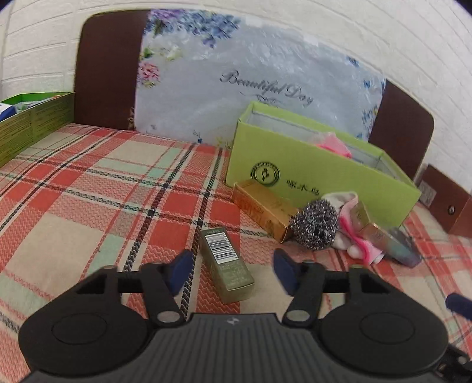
direct distance the steel scourer near (316, 224)–the pink-white cloth near (361, 244) = 78 mm.
direct distance the light green box near (309, 176)–the iridescent long box near (389, 238) = 125 mm.
direct distance the gold box near (265, 210)–the small olive box near (225, 265) = 86 mm.
the small olive box near (225, 265) span across = 28 mm.
farther from viewpoint the steel scourer near (316, 224) vs the small olive box near (225, 265) = The steel scourer.
